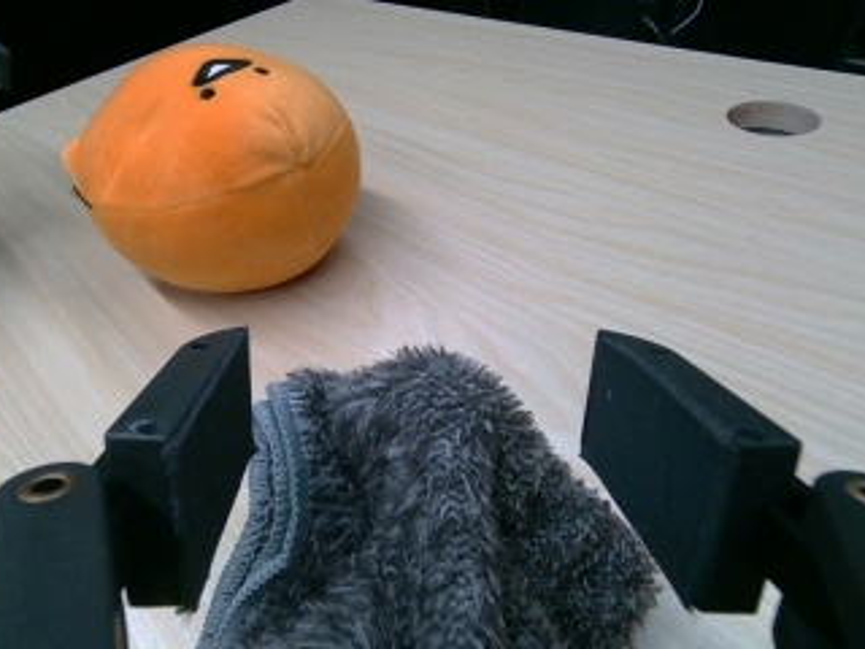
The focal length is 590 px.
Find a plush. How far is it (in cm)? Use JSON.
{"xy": [212, 158], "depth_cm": 23.0}
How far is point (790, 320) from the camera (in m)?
0.23
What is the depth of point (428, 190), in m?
0.33
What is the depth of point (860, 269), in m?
0.24
